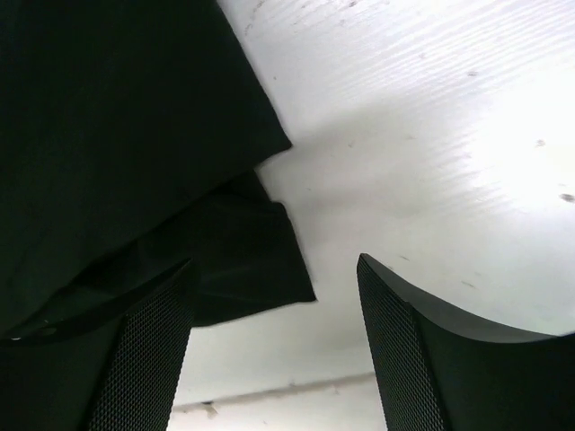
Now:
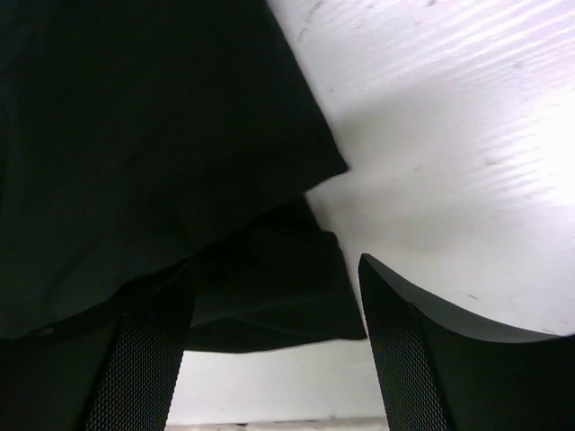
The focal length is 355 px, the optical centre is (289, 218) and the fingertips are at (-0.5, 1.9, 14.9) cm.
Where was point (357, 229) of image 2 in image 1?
[301, 199]
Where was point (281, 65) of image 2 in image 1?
[231, 56]
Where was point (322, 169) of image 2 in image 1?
[269, 146]
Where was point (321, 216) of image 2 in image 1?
[269, 188]
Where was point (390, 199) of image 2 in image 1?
[329, 172]
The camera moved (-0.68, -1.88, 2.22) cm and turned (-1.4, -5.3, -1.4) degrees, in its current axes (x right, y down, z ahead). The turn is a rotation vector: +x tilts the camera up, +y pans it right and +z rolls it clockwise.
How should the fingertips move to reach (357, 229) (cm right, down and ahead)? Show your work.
In image 1: (301, 199)
Lens distortion: small
With the camera's turn undone = (301, 199) rotated by (1.4, 5.3, 1.4) degrees = (335, 191)
Parallax in y = 191 - 229 = -38 px
Pixels from centre = 191 - 218 = -27 px
Depth = (focal length · move down - pixels from centre · move ahead) / parallax = (355 · (-1.88) - (-27) · 2.22) / (-38) = (-667.4 - (-59.94)) / (-38) = -607.46 / (-38) = 16.0 cm
Right of the camera = (x - centre x) · depth / focal length = (357 - 289) · 16.0 / 355 = 3.1 cm
Down from the camera = (y - centre y) · depth / focal length = (229 - 218) · 16.0 / 355 = 0.5 cm
Offset = (right, down, depth) - fingertips = (3.1, 0.5, 16.0) - (-0.5, 1.9, 14.9) = (3.6, -1.4, 1.1) cm
Would closing now pinch that exact spot? no
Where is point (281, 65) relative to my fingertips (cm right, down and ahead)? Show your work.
In image 1: (231, 56)
Lens distortion: small
With the camera's turn undone = (231, 56) rotated by (1.4, 5.3, 1.4) degrees = (268, 46)
Parallax in y = 46 - 65 = -19 px
Pixels from centre = 46 - 218 = -172 px
Depth = (focal length · move down - pixels from centre · move ahead) / parallax = (355 · (-1.88) - (-172) · 2.22) / (-19) = (-667.4 - (-381.84)) / (-19) = -285.56 / (-19) = 15.0 cm
Right of the camera = (x - centre x) · depth / focal length = (281 - 289) · 15.0 / 355 = -0.3 cm
Down from the camera = (y - centre y) · depth / focal length = (65 - 218) · 15.0 / 355 = -6.5 cm
Offset = (right, down, depth) - fingertips = (-0.3, -6.5, 15.0) - (-0.5, 1.9, 14.9) = (0.2, -8.4, 0.1) cm
Would closing now pinch that exact spot? no
